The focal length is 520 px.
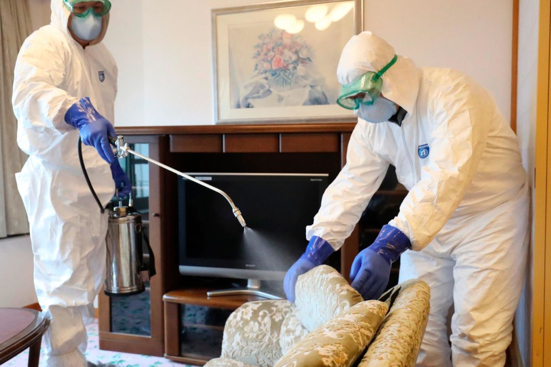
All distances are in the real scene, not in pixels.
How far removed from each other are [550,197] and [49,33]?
199cm

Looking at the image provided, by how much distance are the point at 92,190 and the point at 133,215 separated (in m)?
0.22

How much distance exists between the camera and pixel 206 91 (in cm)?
334

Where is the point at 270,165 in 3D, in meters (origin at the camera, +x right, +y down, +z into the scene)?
(-0.03, -0.12, 3.35)

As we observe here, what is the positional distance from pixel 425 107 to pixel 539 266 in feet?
2.14

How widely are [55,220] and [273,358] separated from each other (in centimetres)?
106

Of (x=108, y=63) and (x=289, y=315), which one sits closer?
(x=289, y=315)

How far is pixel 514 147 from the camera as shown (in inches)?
74.2

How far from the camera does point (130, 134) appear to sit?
289 centimetres

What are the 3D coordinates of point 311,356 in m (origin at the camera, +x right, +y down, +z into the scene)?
(0.07, 0.33, 0.99)

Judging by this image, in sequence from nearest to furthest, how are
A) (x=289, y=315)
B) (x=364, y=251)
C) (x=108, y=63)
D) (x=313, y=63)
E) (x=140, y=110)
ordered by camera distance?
(x=364, y=251), (x=289, y=315), (x=108, y=63), (x=313, y=63), (x=140, y=110)

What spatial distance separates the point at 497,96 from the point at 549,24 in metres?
1.21

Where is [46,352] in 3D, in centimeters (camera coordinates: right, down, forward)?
(-99, 73, 222)

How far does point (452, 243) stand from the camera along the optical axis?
1919 mm

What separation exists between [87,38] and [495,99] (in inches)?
82.4

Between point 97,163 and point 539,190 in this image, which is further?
point 97,163

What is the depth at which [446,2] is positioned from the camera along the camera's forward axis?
285 centimetres

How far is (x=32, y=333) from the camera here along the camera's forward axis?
186 centimetres

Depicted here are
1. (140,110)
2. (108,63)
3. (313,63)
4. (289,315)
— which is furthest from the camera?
(140,110)

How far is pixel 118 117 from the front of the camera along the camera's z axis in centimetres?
376

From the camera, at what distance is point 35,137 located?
6.93 feet

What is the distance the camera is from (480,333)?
1802mm

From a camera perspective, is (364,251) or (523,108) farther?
(523,108)
